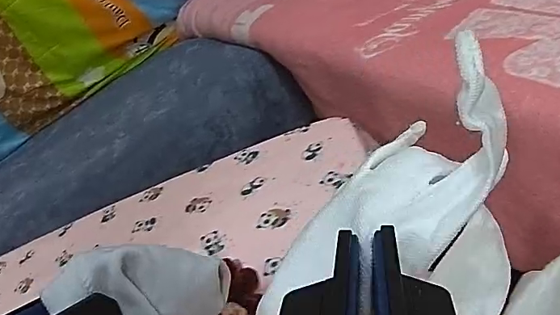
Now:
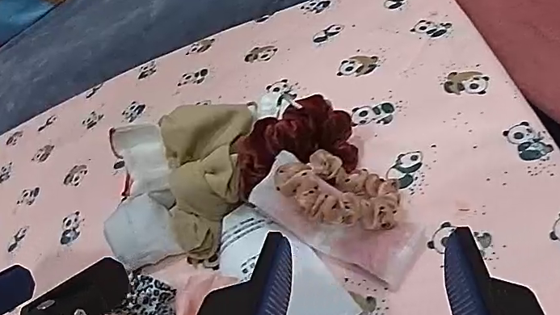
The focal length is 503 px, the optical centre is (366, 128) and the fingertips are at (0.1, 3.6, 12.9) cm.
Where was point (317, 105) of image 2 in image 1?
[228, 265]
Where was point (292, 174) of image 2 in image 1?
out of view
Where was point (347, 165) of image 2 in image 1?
[251, 314]
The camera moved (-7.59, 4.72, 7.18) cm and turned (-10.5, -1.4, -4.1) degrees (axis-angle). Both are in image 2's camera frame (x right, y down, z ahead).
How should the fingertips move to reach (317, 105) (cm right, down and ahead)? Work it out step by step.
In image 1: (228, 265)
Lens distortion: too large to triangulate
Depth ≈ 31.9 cm
Right of the camera = (x − centre x) × depth ÷ focal length = (317 − 366) × 31.9 ÷ 503 = -3.1 cm
Down from the camera = (y − centre y) × depth ÷ focal length = (105 − 128) × 31.9 ÷ 503 = -1.5 cm
From the fingertips = (right, down, depth) − fingertips = (-3.1, -1.5, 31.9) − (0.1, 3.6, 12.9) = (-3.2, -5.1, 19.0) cm
Between the fingers? no
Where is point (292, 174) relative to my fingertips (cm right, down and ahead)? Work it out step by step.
In image 1: out of view, so can't triangulate
Depth ≈ 28.1 cm
Right of the camera = (x − centre x) × depth ÷ focal length = (292 − 366) × 28.1 ÷ 503 = -4.1 cm
Down from the camera = (y − centre y) × depth ÷ focal length = (174 − 128) × 28.1 ÷ 503 = 2.6 cm
From the fingertips = (right, down, depth) − fingertips = (-4.1, 2.6, 28.1) − (0.1, 3.6, 12.9) = (-4.2, -1.0, 15.2) cm
Between the fingers? no
